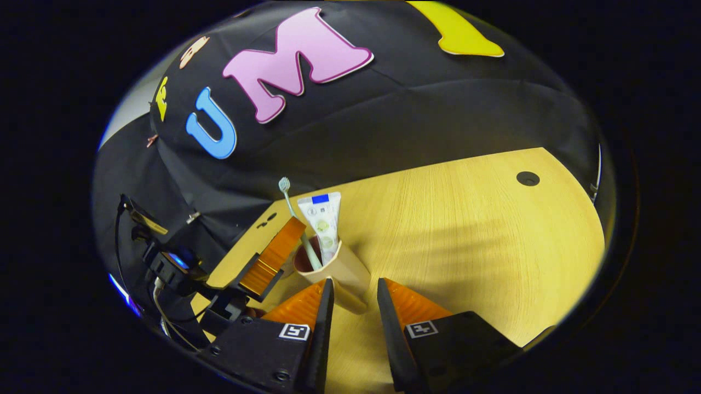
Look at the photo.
- nearest pick (the point at (320,98), the beige cup at pixel (342,273)): the beige cup at pixel (342,273)
- the beige cup at pixel (342,273) to the white toothpaste tube at pixel (322,221) straight line: 7.3 centimetres
- nearest to cam (the wooden table at pixel (465,230)|the point at (374,195)): the wooden table at pixel (465,230)
- the white toothpaste tube at pixel (322,221) or the point at (298,174) farther away: the point at (298,174)
- deeper object, the point at (367,247) vs the point at (247,238): the point at (247,238)
- camera-to-point at (434,101) distance: 28.6 centimetres
